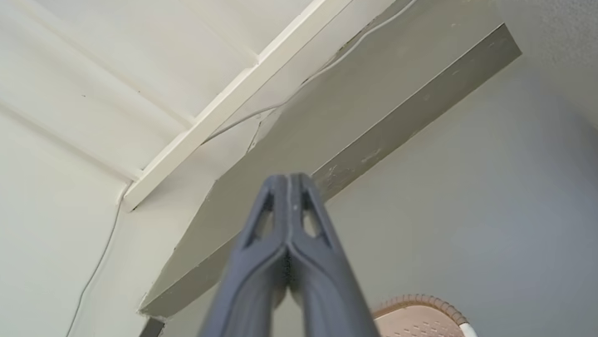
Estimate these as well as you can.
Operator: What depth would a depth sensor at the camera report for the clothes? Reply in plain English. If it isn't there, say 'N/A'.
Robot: N/A
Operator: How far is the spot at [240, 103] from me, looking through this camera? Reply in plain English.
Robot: I'd say 31.1 in.
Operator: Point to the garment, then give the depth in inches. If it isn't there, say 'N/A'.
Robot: N/A
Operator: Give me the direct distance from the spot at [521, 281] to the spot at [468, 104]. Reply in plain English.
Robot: They're about 11.9 in apart.
